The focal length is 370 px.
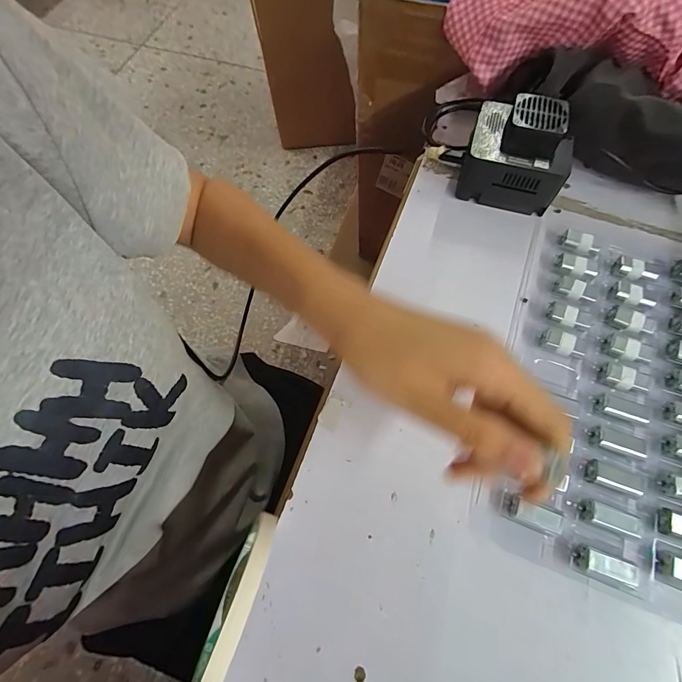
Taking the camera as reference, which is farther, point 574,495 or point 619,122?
point 619,122

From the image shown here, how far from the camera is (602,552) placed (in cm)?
21.2

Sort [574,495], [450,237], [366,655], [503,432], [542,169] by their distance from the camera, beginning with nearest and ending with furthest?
[503,432] → [366,655] → [574,495] → [542,169] → [450,237]

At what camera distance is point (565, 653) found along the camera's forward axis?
0.657 feet

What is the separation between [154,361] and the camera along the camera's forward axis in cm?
21.3

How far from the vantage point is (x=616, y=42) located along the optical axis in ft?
0.989

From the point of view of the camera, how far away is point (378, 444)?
0.247 meters

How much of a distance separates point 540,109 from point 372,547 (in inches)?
13.51

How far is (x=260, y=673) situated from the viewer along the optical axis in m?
0.198

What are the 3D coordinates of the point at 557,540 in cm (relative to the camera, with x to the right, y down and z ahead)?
(12.9, 11.8, 21.8)

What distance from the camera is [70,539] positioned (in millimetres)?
190

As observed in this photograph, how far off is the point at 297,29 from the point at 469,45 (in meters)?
0.998

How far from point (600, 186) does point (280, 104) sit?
49.62 inches

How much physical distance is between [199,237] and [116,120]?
99mm

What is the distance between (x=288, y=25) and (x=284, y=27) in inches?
0.65

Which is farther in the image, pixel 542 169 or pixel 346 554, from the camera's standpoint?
pixel 542 169

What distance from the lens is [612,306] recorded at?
0.275m

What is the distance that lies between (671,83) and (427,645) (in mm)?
470

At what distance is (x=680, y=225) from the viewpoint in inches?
12.39

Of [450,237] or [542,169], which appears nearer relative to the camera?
[542,169]

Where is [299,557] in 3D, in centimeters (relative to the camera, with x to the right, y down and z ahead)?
(-2.5, 13.1, 22.2)

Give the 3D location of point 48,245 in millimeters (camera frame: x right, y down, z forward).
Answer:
(-136, -44, 171)

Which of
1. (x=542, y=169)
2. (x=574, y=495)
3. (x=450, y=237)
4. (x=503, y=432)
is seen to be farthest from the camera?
(x=450, y=237)
